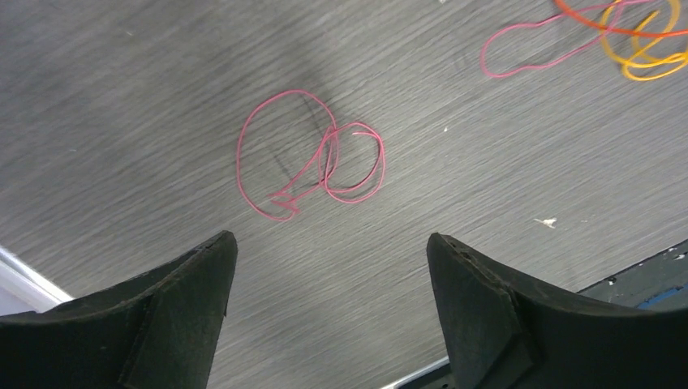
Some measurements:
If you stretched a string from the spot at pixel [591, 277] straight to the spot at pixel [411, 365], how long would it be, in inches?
7.3 in
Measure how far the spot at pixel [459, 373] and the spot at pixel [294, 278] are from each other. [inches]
6.4 in
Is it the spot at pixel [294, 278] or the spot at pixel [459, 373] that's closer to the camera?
the spot at pixel [459, 373]
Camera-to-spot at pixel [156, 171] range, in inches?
8.0 in
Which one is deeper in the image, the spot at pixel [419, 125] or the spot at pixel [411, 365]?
the spot at pixel [411, 365]
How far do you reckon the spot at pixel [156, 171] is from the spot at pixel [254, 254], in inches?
3.3 in
